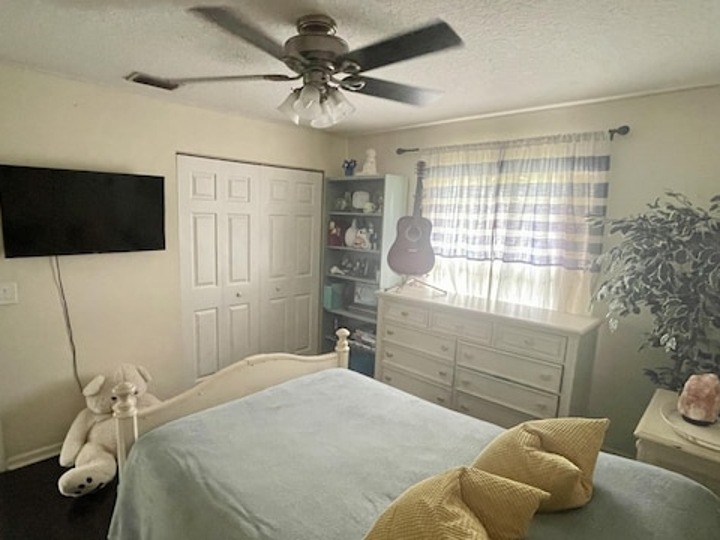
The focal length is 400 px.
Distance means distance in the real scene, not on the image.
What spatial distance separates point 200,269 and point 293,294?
3.01 ft

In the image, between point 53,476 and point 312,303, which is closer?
point 53,476

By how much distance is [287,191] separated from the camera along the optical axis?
3.49 m

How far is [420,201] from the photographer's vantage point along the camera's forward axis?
128 inches

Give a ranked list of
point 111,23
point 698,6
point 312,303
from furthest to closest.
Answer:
point 312,303, point 111,23, point 698,6

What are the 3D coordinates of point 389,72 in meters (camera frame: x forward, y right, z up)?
(2.05, 0.15, 1.01)

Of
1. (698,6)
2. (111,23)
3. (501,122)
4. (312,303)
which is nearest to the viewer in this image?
(698,6)

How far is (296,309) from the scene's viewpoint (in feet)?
12.3

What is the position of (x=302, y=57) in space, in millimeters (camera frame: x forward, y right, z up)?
(1386, -200, 736)

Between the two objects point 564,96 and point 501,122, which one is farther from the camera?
point 501,122

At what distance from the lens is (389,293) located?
3027 millimetres

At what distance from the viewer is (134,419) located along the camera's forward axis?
164cm

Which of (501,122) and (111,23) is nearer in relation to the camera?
(111,23)

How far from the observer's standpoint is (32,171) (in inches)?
86.5

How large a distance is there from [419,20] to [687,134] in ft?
5.58

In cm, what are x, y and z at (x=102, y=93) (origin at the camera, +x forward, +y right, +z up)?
(244, -157, 108)

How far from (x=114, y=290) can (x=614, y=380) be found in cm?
324

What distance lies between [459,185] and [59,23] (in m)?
2.45

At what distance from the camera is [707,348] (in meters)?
2.03

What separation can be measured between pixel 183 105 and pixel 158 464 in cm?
235

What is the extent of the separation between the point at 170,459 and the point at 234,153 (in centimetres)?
233

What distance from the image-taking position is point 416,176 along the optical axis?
3307 mm

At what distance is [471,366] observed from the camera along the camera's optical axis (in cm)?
261
